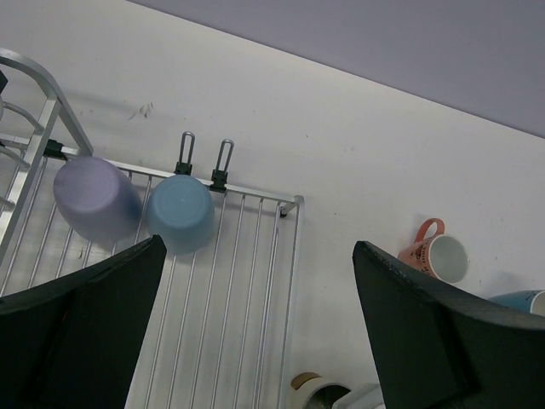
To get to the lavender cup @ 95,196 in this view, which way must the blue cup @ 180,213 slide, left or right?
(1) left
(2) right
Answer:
1
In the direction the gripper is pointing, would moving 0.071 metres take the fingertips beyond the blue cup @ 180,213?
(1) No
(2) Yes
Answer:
1
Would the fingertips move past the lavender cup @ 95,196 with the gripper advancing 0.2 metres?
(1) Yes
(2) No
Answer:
1
